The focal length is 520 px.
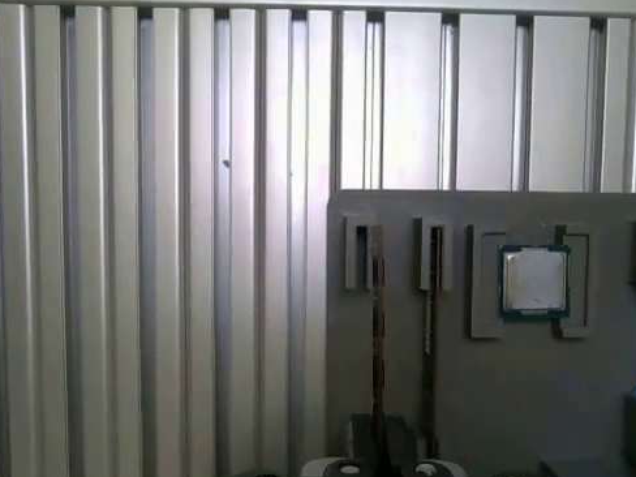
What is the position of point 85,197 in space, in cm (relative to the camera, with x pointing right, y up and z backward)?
(-12.2, 2.1, -27.6)

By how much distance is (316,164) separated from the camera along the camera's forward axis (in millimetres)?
273

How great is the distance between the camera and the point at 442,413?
262 millimetres

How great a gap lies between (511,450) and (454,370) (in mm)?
54

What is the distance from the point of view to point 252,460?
0.273 m

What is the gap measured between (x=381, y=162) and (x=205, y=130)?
0.093m

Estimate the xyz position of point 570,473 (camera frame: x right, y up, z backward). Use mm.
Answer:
(128, -120, -248)

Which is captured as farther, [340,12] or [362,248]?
[340,12]

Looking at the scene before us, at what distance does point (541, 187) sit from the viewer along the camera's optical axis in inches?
10.60

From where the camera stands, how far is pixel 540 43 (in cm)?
27.0

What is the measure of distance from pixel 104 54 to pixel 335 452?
241mm

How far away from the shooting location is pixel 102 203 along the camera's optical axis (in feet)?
0.904

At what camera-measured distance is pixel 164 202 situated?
0.275 metres

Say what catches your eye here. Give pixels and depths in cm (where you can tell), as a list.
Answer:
- grey fixture (510, 398): 26.2 cm
- ram (378, 346)
- processor chip (534, 279): 25.0 cm

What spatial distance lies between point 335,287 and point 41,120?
0.176 metres

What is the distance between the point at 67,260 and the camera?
27.6cm
